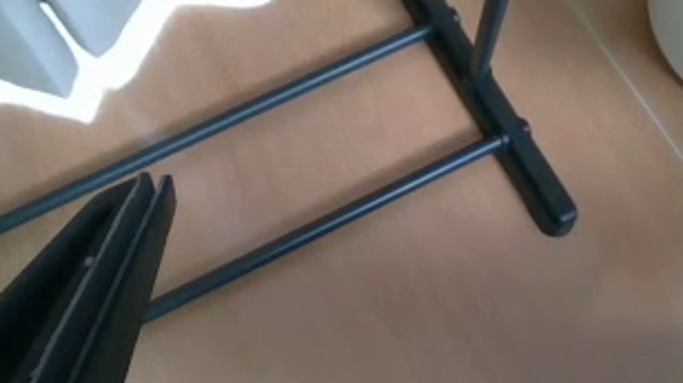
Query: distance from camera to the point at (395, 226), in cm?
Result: Roughly 80.8 centimetres.
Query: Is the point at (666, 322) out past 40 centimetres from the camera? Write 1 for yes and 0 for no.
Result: 1
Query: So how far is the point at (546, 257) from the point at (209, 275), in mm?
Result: Roughly 366 millimetres.
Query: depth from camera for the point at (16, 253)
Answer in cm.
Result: Roughly 81.4 centimetres.
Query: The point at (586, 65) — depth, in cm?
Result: Roughly 86.9 centimetres.
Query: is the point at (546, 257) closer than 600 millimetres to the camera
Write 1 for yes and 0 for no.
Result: 0
